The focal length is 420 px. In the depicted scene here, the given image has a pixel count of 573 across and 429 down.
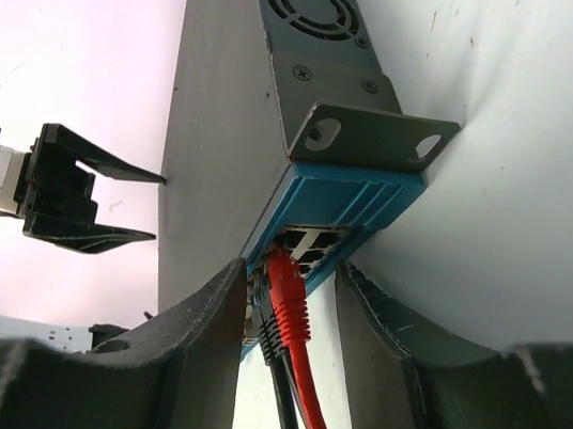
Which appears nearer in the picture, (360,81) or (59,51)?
(360,81)

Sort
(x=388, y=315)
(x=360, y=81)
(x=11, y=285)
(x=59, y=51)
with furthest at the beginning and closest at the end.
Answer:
(x=11, y=285)
(x=59, y=51)
(x=360, y=81)
(x=388, y=315)

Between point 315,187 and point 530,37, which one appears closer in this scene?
point 530,37

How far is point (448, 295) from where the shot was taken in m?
0.11

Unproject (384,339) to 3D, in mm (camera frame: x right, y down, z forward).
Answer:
(18, 23, 75)

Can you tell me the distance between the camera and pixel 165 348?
6.9cm

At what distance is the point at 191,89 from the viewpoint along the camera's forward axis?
307 mm

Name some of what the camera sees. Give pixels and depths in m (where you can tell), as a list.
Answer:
- black cable [288,427]
- round fan vent [311,5]: 0.152 m
- red plug [284,288]: 0.143 m
- grey mounting ear [370,133]: 0.105 m

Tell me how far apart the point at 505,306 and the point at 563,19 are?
0.06m

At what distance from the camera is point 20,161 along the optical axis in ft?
1.30

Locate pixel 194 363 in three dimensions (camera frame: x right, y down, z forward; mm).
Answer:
(-16, 25, 70)

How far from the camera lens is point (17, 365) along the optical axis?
1.33 inches

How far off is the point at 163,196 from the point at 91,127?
1.428 feet

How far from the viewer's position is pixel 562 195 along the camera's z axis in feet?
0.27

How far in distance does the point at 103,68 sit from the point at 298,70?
33.06 inches

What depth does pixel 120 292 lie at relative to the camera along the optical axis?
1.09 metres

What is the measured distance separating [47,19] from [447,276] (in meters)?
0.91

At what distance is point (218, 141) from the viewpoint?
201mm
